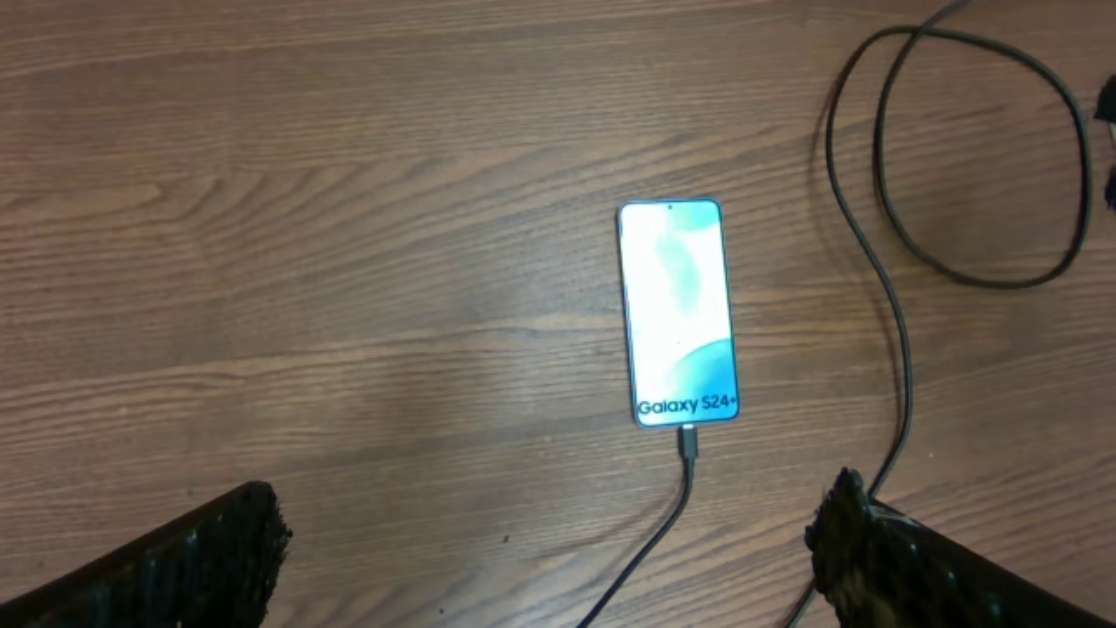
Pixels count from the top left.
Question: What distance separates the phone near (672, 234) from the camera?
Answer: That's 40.2cm.

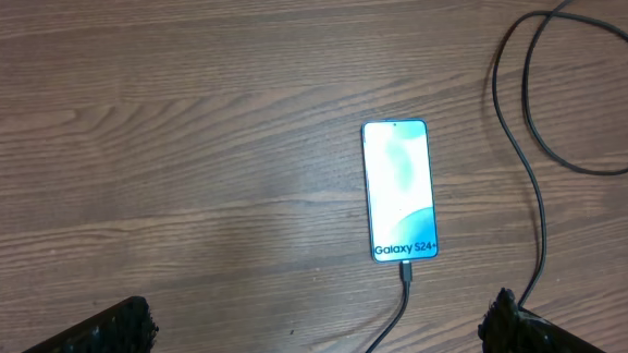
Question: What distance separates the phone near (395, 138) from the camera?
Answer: That's 40.2cm.

